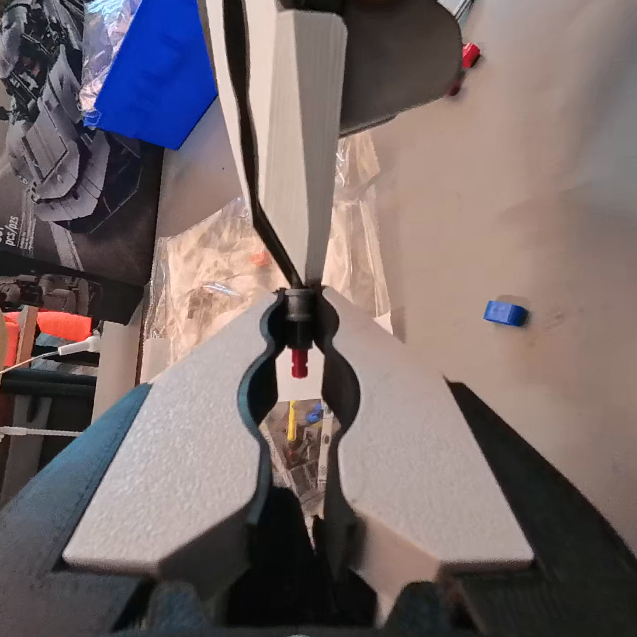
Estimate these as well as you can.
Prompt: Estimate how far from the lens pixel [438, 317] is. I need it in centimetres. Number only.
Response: 22.6

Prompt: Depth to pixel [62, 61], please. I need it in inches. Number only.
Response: 21.8

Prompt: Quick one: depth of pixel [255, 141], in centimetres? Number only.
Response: 12.2

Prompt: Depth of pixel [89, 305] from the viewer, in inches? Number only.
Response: 21.5

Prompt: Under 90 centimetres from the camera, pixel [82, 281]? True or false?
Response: True.

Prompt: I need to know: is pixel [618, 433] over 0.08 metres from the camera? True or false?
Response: True.

